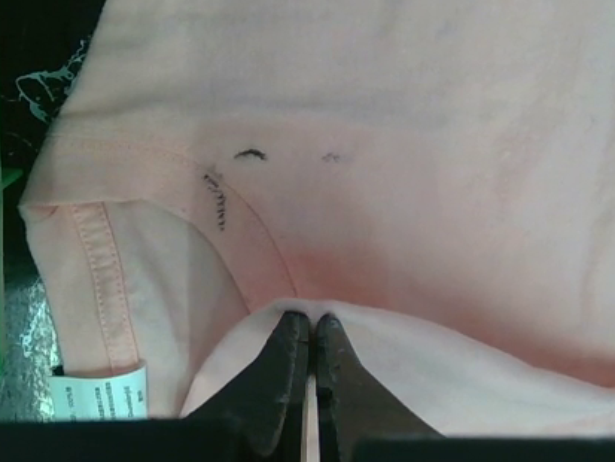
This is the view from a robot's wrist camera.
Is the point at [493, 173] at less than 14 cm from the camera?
No.

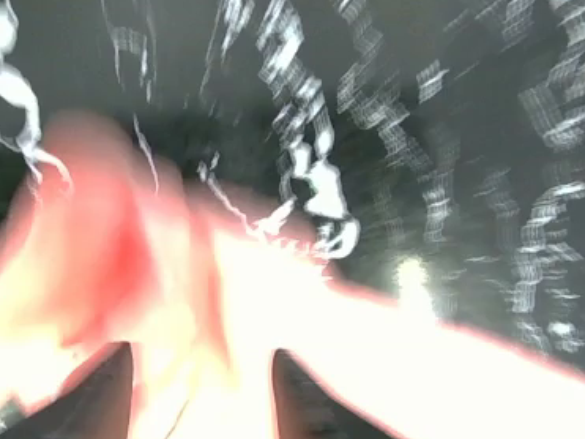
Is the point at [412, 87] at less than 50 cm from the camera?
Yes.

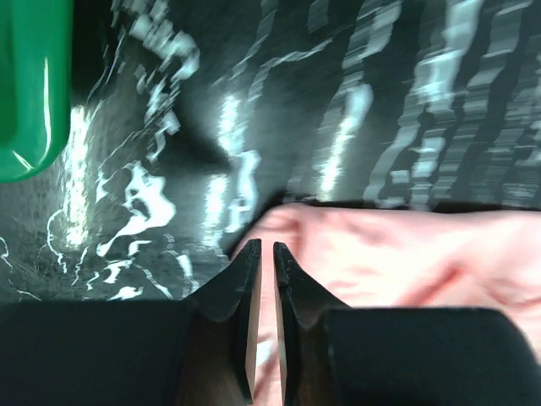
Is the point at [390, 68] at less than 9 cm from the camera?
No.

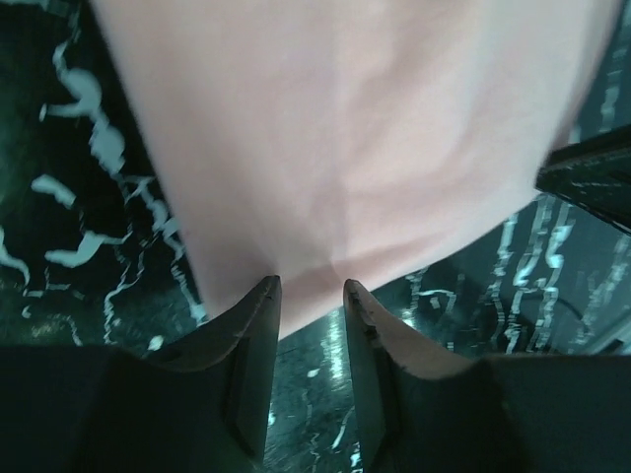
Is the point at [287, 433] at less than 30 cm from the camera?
Yes.

